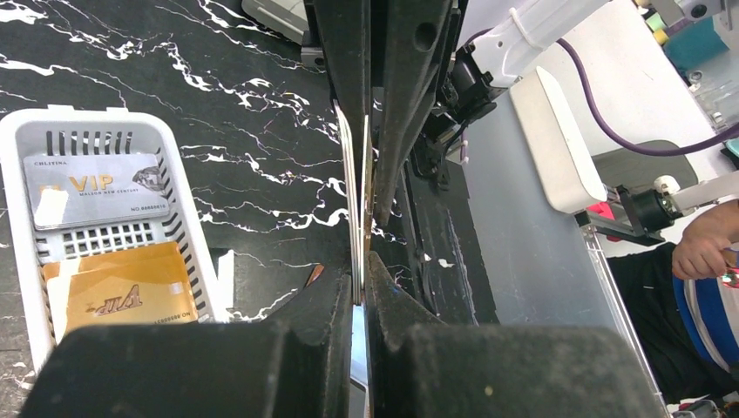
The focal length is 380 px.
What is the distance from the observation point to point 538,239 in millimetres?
696

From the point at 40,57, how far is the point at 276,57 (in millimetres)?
243

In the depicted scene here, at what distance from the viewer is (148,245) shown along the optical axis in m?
0.29

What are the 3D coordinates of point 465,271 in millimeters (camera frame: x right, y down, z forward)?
(144, 82, 526)

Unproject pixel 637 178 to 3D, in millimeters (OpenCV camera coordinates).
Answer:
(1366, -168, 1852)

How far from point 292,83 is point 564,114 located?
0.62 m

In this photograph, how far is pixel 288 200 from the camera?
0.40m

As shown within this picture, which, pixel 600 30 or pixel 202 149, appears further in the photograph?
pixel 600 30

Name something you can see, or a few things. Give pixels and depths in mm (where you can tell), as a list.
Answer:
- whitish VIP card [96,186]: 285 mm
- cards [352,193]

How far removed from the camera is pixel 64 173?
0.28 meters

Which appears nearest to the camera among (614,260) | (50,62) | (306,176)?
(50,62)

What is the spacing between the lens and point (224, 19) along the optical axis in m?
0.46

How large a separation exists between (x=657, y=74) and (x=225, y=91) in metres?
2.49

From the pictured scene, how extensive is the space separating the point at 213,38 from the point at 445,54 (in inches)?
13.98

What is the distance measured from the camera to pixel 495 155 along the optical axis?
2.392ft

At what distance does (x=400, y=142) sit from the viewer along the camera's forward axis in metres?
0.15

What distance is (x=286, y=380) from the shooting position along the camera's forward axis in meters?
0.04

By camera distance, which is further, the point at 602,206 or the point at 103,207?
the point at 602,206
